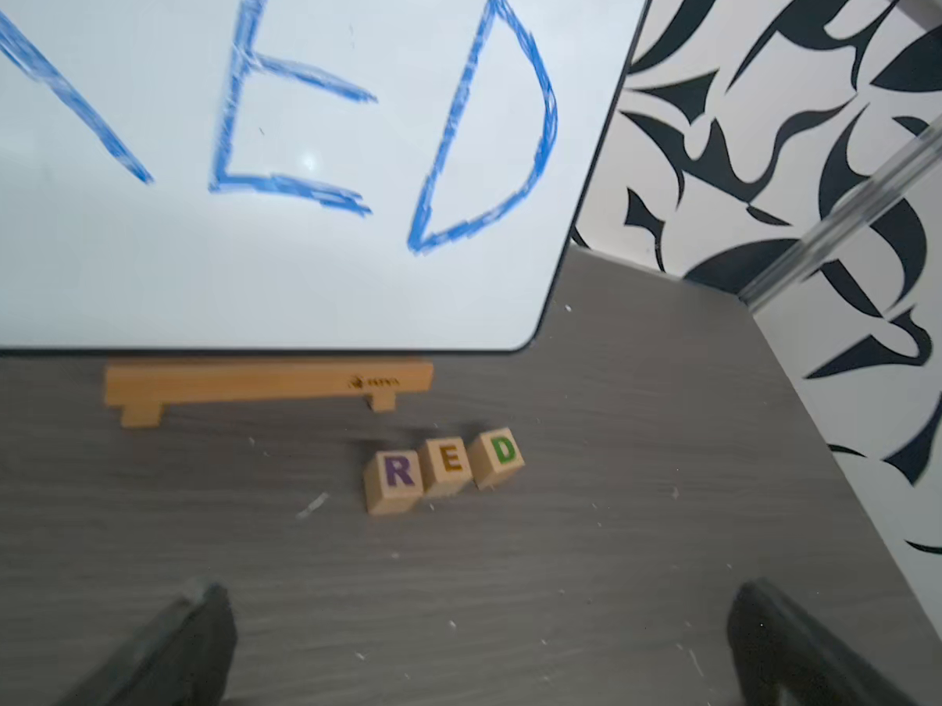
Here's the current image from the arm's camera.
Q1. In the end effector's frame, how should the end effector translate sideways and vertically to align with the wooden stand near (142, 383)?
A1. 173 mm to the left, then 68 mm down

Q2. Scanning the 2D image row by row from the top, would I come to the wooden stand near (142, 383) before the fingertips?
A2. yes

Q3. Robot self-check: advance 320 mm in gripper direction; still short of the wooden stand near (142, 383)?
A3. no

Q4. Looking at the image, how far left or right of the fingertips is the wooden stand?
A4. 173 mm to the left

